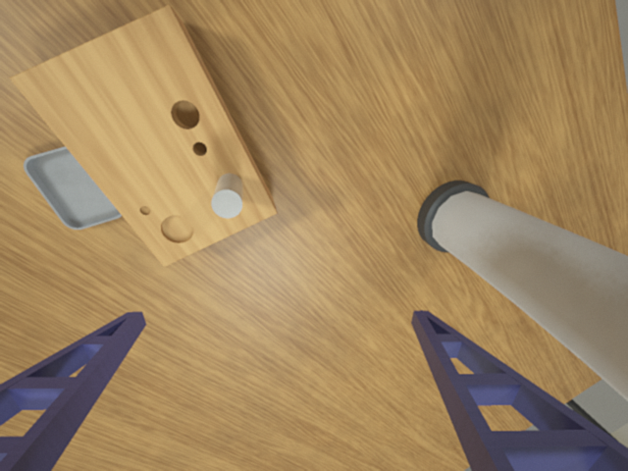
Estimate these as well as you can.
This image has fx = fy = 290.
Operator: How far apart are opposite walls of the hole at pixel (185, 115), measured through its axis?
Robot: 2.0 centimeters
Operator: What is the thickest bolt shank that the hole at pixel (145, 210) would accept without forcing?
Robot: 0.8 centimeters
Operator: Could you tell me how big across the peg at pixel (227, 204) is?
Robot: 2.1 centimeters
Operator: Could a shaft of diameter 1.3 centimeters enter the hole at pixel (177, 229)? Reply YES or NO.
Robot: YES
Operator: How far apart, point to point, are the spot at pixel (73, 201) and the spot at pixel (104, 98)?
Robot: 11.7 centimeters
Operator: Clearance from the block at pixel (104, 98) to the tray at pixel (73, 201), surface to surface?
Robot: 0.5 centimeters
